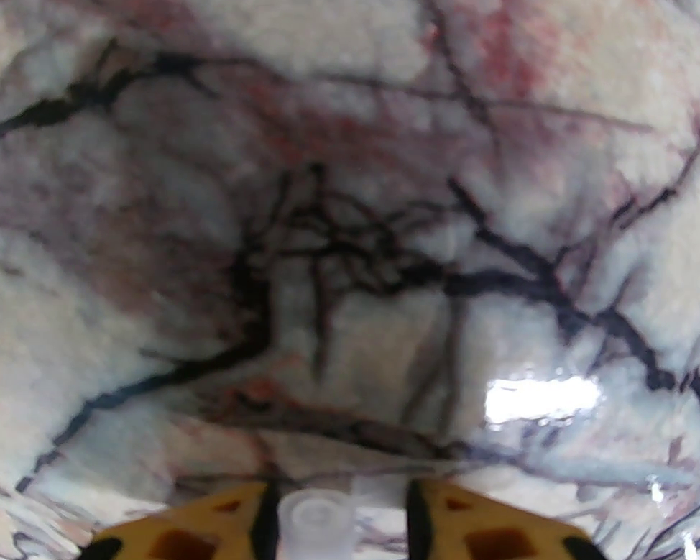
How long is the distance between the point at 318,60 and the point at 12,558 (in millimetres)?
171

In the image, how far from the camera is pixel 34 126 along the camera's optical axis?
6.4cm

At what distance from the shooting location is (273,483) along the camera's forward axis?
9.1 cm

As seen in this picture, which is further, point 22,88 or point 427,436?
point 427,436

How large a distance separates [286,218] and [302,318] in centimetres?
1.7

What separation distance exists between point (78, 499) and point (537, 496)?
11.0 cm

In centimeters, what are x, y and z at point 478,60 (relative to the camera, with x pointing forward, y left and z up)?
(6.6, -2.0, 3.3)

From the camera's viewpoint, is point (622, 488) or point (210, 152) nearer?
point (210, 152)

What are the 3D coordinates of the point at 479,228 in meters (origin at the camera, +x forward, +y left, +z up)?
(0.075, -0.021, 0.008)

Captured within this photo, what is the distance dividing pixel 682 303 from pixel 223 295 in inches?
3.60

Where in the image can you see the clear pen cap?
(315, 556)

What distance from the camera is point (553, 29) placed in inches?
2.52

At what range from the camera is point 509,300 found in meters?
0.080

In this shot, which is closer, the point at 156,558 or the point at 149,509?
the point at 156,558

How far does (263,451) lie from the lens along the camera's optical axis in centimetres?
8.8

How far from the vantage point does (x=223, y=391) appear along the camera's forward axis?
0.271ft

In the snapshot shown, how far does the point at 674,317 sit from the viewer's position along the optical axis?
0.084m

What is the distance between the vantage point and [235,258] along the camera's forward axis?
7.4cm
